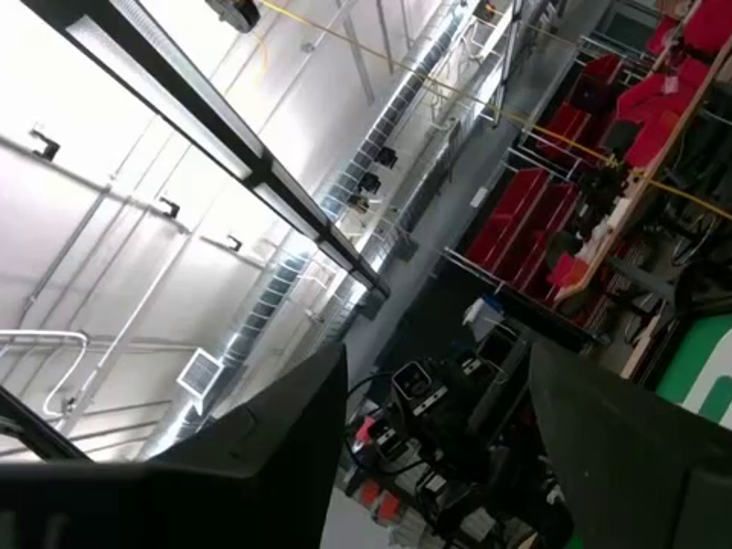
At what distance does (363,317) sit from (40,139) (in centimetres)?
350.0

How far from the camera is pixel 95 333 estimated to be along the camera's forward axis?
10.831 feet

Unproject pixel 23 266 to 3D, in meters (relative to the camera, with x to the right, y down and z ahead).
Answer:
(-1.724, -0.042, 2.566)

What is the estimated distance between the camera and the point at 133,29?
88.7 cm

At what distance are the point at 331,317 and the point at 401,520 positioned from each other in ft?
9.577

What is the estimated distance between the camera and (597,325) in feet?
13.225

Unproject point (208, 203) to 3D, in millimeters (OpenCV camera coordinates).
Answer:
(-1043, -471, 3345)

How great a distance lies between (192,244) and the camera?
140.54 inches

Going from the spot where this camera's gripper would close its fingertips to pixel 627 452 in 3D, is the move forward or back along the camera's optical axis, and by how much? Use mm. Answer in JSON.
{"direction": "back", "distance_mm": 41}

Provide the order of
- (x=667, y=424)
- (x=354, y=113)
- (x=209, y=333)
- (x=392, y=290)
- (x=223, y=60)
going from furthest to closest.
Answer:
(x=392, y=290) → (x=209, y=333) → (x=354, y=113) → (x=223, y=60) → (x=667, y=424)

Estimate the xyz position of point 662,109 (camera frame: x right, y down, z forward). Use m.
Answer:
(1.478, -0.824, 2.387)

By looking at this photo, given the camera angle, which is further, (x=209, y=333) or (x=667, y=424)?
(x=209, y=333)

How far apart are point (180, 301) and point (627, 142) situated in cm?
325.6

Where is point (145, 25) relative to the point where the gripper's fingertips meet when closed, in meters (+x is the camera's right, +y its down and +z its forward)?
(-0.410, -0.467, 0.797)

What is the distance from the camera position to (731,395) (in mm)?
396

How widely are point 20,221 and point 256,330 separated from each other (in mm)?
2339

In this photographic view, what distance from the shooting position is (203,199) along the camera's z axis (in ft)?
11.045

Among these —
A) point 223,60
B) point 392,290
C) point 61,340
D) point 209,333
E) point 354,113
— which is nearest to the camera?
point 223,60

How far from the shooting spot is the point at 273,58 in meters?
2.833

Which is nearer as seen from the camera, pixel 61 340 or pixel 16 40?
pixel 16 40

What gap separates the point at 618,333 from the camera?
12.430 feet

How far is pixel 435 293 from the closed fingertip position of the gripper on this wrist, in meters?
4.546

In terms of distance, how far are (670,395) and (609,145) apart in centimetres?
245.2

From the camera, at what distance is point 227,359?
14.583 feet

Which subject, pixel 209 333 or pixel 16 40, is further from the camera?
pixel 209 333

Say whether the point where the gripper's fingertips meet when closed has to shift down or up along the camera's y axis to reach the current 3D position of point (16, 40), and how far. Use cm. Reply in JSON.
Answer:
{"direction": "up", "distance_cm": 89.4}

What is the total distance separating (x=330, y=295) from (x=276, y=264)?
87.6 centimetres
